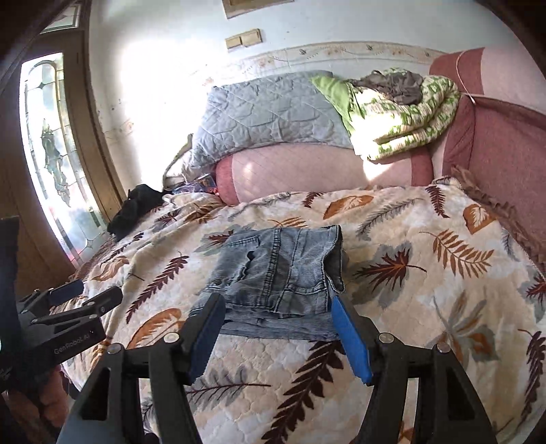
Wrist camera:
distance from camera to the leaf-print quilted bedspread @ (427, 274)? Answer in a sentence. That's 28.9 cm.
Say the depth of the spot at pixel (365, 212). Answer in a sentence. It's about 49.1 cm away.
